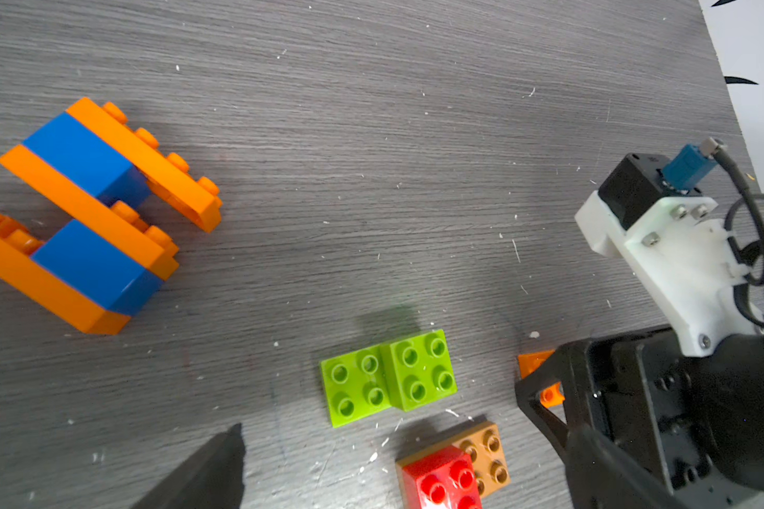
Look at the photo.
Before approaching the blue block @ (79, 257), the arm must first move 0.123 m left and 0.027 m up.
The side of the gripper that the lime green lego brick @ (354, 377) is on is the left.
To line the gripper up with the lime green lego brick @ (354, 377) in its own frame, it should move 0.022 m left and 0.047 m down.
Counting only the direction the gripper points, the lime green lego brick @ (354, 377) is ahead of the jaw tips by 0.074 m.
